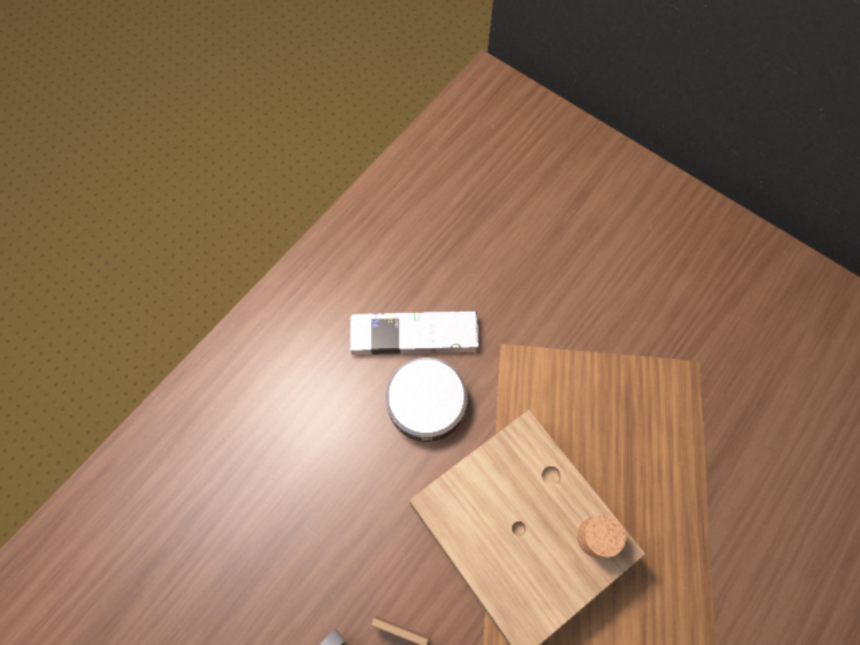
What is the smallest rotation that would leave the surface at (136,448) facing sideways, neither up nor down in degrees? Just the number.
90

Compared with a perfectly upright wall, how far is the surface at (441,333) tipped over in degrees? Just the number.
90

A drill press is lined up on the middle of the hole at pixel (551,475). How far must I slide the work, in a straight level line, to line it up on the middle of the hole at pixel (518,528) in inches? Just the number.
2.3

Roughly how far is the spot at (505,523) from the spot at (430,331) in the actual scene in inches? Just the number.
8.7

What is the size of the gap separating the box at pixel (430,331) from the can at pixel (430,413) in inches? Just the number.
0.6

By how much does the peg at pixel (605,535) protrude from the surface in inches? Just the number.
1.3

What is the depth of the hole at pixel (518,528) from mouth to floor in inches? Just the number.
0.5

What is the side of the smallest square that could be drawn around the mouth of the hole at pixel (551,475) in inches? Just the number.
0.7

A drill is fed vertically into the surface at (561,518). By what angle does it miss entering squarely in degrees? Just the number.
0

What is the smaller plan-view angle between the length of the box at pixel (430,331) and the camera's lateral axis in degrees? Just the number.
2

